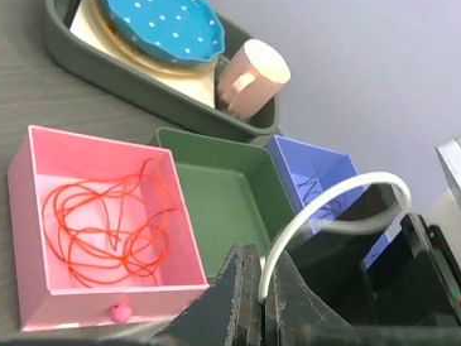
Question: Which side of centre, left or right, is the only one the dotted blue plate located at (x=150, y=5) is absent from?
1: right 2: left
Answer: 1

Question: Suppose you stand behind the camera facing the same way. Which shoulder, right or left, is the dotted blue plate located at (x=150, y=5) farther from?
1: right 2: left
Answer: 1

